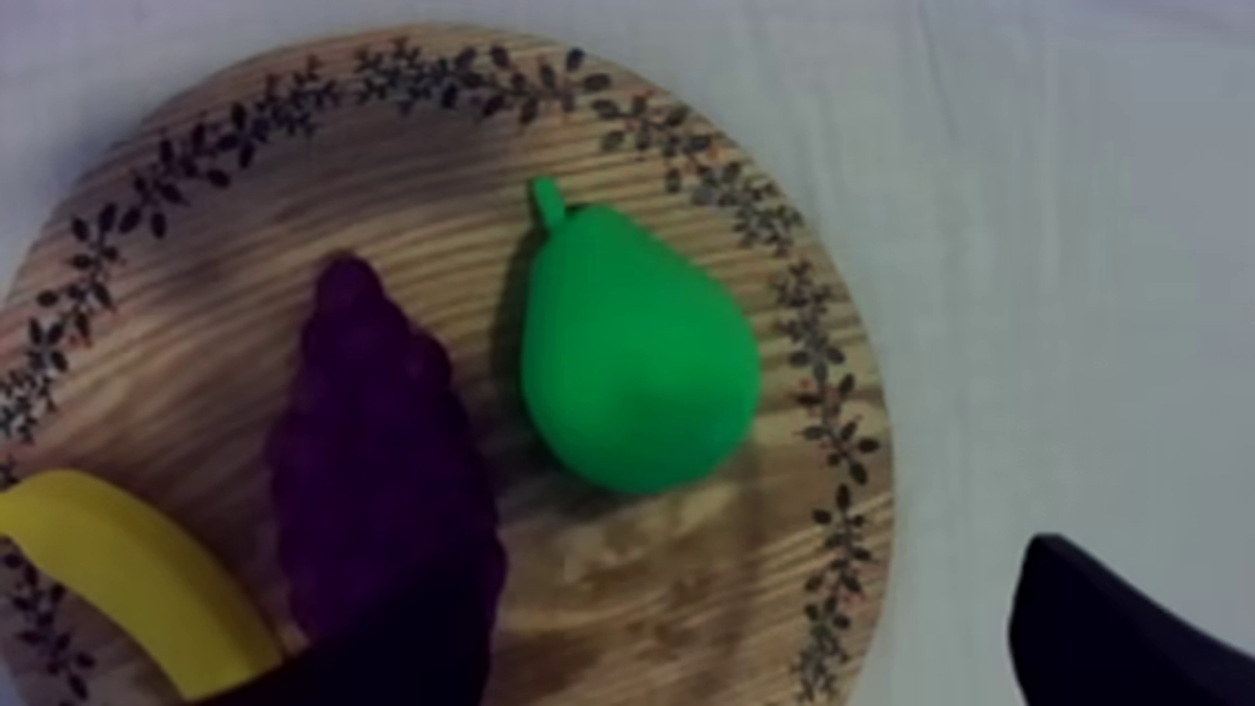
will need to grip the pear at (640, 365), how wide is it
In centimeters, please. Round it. About 7 centimeters
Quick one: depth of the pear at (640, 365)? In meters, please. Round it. About 0.24 meters
